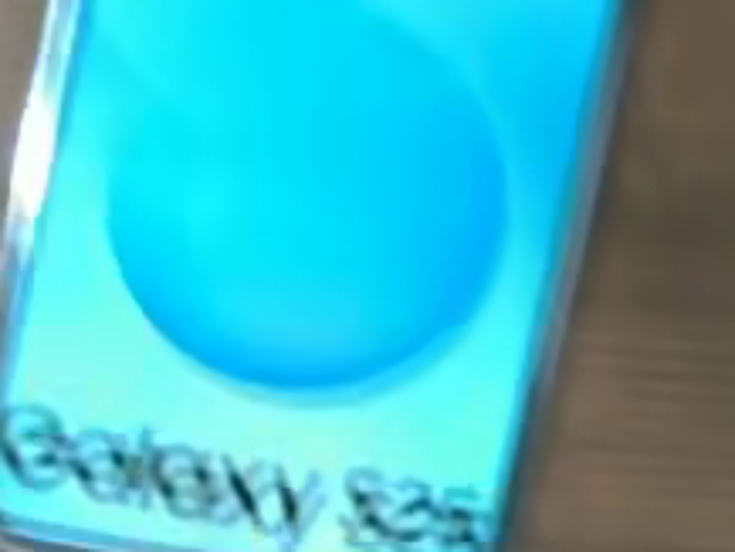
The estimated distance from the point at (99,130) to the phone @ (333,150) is 0.030 m.
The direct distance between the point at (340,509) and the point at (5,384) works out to 0.046 m.
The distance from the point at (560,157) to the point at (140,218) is 0.056 m.
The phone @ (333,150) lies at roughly 0.146 m from the camera.
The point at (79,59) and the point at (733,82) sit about 0.090 m from each other.
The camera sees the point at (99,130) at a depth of 0.145 m.
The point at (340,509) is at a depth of 0.148 m.
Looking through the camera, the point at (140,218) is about 0.146 m away.
